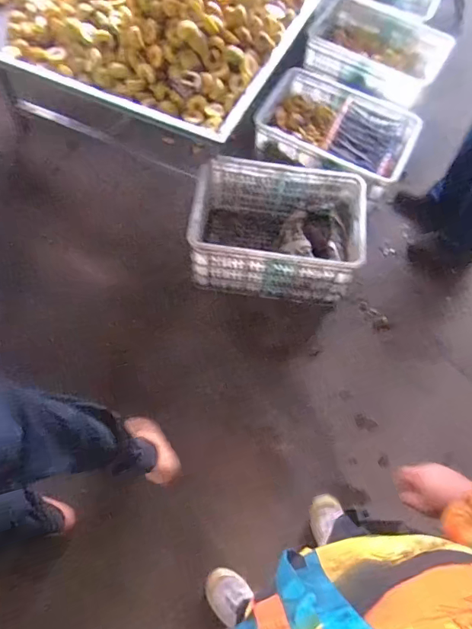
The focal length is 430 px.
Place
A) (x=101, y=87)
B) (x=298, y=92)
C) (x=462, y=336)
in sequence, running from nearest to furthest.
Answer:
(x=101, y=87), (x=462, y=336), (x=298, y=92)

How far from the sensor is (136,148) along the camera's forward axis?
1629 mm

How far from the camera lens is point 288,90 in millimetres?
1570

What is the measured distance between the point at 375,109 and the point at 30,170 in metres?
1.294

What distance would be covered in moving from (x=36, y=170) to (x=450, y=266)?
1.544 meters

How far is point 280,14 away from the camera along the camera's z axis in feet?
4.325

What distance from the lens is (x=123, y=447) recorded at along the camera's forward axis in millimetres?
1008

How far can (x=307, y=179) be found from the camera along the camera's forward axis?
4.411ft

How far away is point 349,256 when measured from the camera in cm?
132.8

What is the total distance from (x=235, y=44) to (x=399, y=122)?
0.610 m

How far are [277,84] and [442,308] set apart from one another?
0.972 metres

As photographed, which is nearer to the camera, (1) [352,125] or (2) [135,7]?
(2) [135,7]

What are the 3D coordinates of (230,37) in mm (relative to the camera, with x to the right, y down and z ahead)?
(-16, -799, 1248)

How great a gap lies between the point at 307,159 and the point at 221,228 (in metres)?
0.368

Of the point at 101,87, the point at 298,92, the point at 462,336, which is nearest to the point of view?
the point at 101,87

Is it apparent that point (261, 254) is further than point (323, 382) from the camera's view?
No

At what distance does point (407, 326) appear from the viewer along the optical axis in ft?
4.695

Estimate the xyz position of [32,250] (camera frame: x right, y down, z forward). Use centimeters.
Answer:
(-75.7, -23.9, 160.6)

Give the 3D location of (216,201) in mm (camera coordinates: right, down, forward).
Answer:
(-68, -395, 1510)

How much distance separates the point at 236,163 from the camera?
135.6 centimetres

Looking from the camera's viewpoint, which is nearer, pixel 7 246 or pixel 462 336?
pixel 462 336

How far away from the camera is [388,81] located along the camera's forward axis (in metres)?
1.587

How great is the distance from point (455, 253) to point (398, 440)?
647mm
